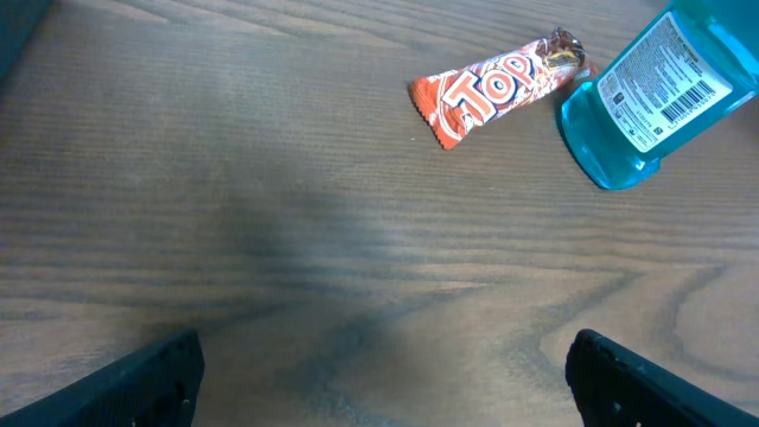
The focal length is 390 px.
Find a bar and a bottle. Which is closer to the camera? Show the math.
Bar: pixel (498, 93), depth ≈ 26.1 cm
Bottle: pixel (652, 95), depth ≈ 22.2 cm
Compare the depths: 22.2 < 26.1
Closer: bottle
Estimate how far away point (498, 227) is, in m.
0.233
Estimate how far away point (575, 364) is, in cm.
9.2
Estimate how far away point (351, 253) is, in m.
0.201
